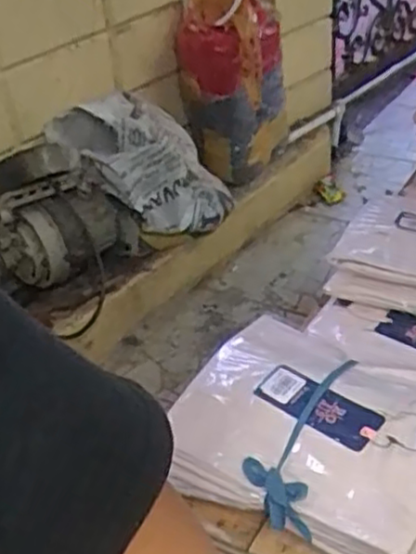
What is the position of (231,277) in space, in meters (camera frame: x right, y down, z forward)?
(0.059, 0.001, 1.759)

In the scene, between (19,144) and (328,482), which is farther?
(19,144)

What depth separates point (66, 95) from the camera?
149.1 centimetres

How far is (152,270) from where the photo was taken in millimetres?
1615

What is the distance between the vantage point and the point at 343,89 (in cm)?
258.9

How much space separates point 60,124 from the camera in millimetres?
1464

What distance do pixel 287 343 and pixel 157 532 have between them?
467mm

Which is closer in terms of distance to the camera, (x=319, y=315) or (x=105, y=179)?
(x=319, y=315)

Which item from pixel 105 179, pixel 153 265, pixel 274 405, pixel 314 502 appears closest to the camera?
pixel 314 502

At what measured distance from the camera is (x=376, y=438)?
1.983ft

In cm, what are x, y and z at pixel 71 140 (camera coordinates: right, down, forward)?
(-27.7, -27.7, 146.9)

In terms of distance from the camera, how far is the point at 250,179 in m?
1.871

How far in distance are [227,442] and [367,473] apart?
13.1 cm

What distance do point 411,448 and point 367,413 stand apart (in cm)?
5.1

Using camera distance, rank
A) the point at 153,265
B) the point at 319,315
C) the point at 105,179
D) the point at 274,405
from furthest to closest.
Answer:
the point at 153,265 → the point at 105,179 → the point at 319,315 → the point at 274,405

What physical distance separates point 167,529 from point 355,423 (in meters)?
0.366

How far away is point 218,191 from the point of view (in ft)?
5.672

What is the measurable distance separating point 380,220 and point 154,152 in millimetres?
675

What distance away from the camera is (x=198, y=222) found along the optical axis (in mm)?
1620

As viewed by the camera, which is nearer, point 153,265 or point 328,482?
point 328,482

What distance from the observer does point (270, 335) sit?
75.0 cm

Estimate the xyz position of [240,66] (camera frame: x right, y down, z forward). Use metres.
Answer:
(0.073, -0.474, 1.622)

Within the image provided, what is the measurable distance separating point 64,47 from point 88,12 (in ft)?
0.287
